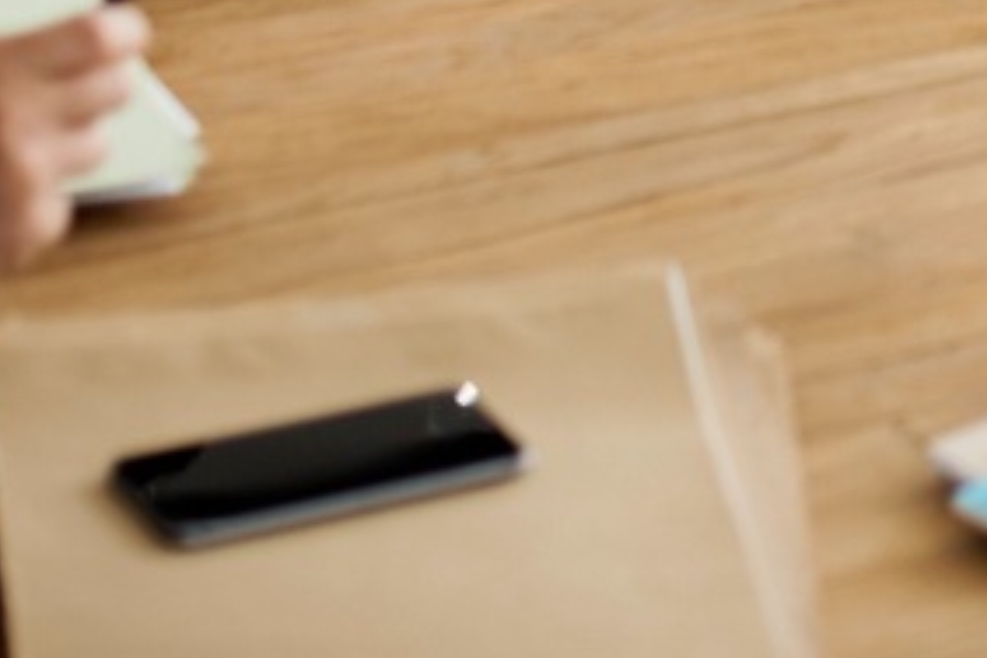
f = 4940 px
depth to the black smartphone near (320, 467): 1.70 m
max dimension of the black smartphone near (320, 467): 0.13 m
